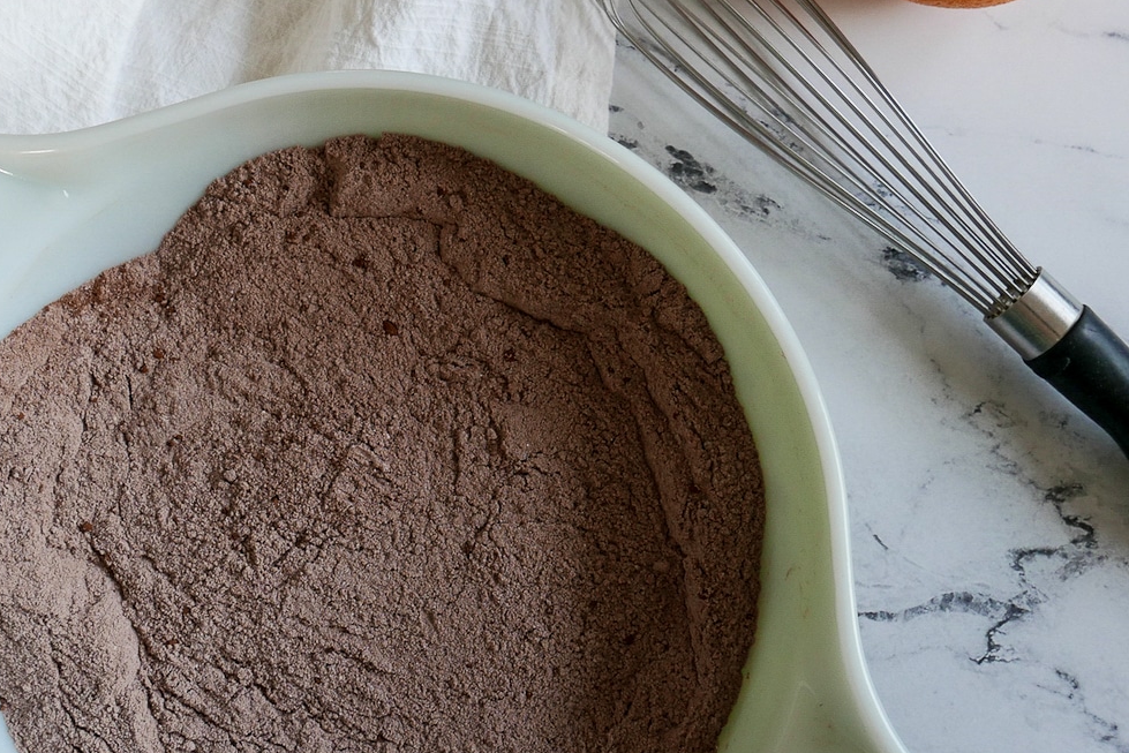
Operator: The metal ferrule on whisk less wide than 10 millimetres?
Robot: no
